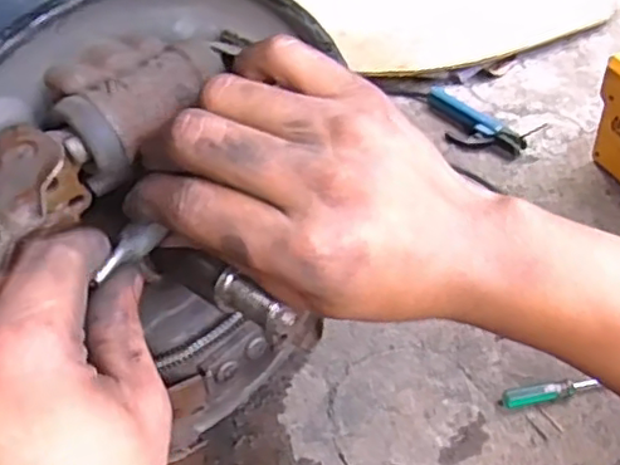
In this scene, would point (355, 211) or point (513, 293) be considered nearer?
point (355, 211)

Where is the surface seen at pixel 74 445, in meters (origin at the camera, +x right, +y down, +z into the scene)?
(-0.059, 0.056, 0.195)

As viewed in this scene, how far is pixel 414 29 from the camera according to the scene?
55.04 inches

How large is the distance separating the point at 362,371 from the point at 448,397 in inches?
4.43

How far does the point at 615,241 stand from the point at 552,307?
0.131ft

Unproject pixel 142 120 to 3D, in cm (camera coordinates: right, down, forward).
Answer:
(-5.5, -3.7, 26.8)

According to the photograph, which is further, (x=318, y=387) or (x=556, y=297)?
(x=318, y=387)

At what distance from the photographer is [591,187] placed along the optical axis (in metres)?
1.08

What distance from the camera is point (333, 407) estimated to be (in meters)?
0.84

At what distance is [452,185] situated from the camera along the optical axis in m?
0.28

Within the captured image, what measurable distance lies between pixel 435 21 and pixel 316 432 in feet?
2.96

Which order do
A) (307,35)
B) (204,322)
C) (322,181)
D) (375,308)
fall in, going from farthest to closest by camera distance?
1. (204,322)
2. (307,35)
3. (375,308)
4. (322,181)

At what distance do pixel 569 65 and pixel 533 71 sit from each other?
0.07m

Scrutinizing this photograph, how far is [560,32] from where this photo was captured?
1.34 m

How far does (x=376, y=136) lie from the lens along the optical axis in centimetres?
25.3

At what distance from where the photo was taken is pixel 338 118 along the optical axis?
0.25 meters

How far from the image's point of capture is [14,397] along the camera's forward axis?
18.9 cm

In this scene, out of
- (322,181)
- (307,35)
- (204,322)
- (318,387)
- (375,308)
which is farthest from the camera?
(318,387)

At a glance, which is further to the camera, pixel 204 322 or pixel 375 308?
pixel 204 322

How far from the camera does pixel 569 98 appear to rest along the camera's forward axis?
1244 mm

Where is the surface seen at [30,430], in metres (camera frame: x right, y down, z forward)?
(-0.068, 0.050, 0.190)

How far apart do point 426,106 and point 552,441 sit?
2.186 feet
